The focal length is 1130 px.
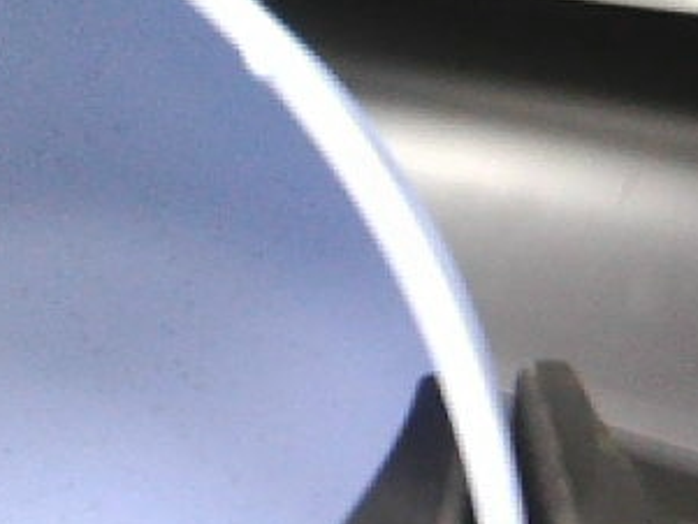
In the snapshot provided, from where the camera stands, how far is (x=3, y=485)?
160mm

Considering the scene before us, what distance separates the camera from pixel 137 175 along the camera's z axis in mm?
146

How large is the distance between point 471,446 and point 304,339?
54 millimetres

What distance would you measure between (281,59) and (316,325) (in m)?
0.052

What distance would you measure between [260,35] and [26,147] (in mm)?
63

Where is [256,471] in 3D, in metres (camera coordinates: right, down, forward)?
(-0.011, 0.026, 0.150)

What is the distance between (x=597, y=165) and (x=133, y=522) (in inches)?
8.96

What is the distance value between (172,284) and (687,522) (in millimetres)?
230

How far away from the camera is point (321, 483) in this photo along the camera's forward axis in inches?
5.77

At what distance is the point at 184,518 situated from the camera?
15.4cm

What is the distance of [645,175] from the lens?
1.121ft

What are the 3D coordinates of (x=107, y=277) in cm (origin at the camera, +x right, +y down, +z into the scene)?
(-3.1, 0.2, 15.3)

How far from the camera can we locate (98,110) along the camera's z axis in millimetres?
142

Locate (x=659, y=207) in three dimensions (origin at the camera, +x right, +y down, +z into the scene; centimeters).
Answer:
(9.5, -1.6, 34.0)

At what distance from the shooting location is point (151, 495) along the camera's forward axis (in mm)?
156

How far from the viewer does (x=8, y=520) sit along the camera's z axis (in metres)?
0.160

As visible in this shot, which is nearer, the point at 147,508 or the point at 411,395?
the point at 411,395

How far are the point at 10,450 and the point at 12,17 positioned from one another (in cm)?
5.8

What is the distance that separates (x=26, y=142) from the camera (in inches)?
5.85
